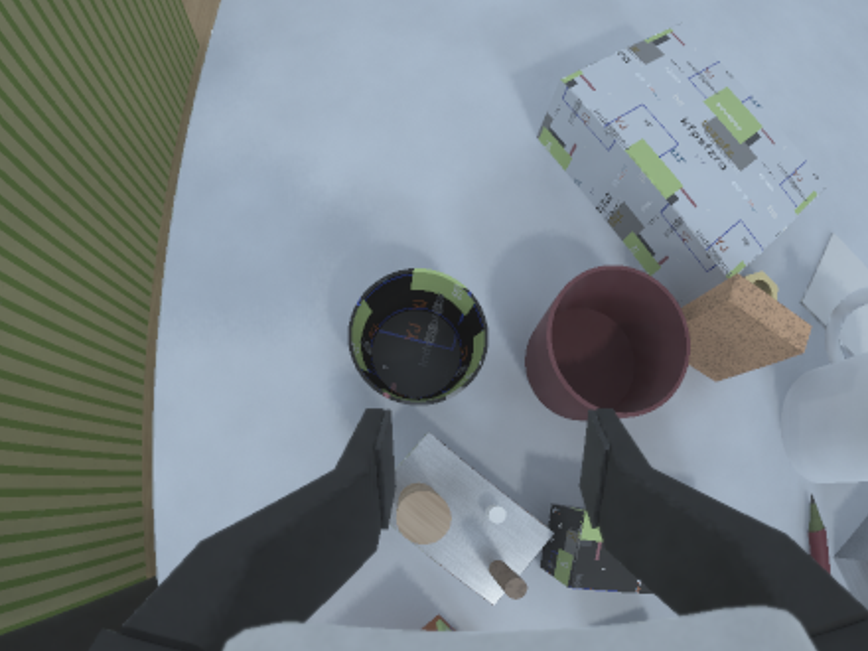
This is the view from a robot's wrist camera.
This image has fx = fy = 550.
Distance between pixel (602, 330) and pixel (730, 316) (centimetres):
8.0
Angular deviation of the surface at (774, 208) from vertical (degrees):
90
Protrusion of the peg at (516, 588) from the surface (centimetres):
4.2
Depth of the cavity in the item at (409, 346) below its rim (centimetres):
4.2
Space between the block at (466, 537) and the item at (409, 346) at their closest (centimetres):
1.2
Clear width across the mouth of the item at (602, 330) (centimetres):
6.7
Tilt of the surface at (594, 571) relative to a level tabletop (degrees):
0
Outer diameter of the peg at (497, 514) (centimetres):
0.8
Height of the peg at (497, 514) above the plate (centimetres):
1.1
